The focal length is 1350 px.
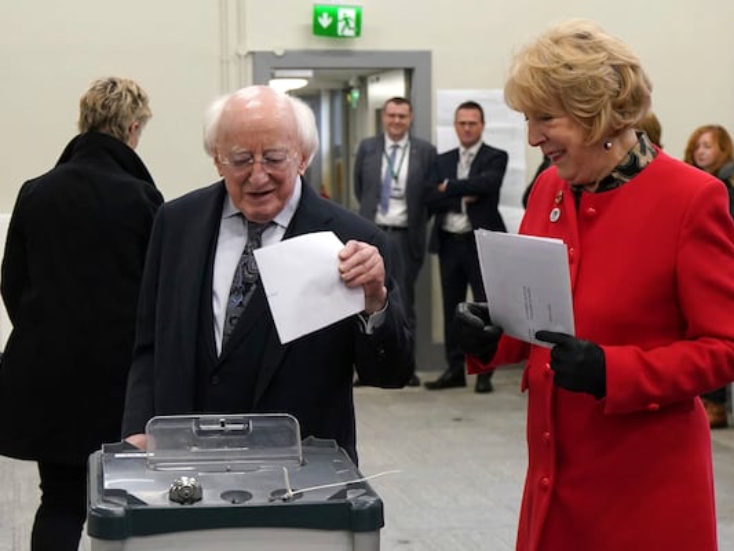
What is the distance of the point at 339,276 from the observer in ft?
7.46

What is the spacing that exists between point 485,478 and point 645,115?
3870 mm

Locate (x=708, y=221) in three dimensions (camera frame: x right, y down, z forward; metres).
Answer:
(0.54, -0.09, 2.13)

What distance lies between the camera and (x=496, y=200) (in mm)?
8257

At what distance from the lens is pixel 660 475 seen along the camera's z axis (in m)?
2.20

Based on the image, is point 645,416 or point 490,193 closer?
point 645,416

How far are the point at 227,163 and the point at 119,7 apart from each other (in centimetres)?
634

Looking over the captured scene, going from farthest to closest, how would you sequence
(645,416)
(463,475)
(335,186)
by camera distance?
1. (335,186)
2. (463,475)
3. (645,416)

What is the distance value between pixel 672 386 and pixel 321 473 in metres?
0.56

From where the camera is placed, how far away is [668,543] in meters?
2.19

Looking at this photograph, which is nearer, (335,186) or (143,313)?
(143,313)

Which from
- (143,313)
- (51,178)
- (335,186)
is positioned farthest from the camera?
(335,186)

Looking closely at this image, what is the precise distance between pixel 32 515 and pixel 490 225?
376 centimetres

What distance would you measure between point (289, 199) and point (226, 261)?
0.17 meters

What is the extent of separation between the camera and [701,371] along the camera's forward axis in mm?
2095

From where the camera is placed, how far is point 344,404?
2.57 meters

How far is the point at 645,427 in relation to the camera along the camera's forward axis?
2.20 meters

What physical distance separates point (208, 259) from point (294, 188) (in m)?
0.21

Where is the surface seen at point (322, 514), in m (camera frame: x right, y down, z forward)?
(-0.06, 0.33, 1.86)

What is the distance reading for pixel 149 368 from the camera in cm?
266

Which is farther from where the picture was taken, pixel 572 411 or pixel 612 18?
pixel 612 18

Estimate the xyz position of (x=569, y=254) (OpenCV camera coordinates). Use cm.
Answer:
(34, -4, 230)

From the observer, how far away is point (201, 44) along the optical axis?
863cm
